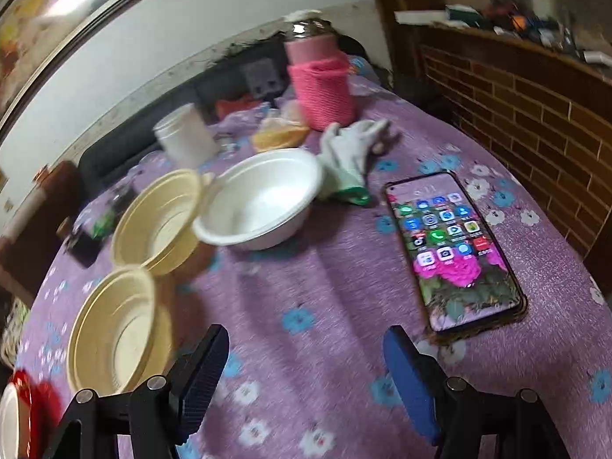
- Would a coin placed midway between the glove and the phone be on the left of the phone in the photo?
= yes
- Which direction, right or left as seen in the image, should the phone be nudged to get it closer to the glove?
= left
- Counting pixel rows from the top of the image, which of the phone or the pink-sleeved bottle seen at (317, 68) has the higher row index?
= the phone
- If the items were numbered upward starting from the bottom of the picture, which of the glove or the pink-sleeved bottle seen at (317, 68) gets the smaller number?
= the glove
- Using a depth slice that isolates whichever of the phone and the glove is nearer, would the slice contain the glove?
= no
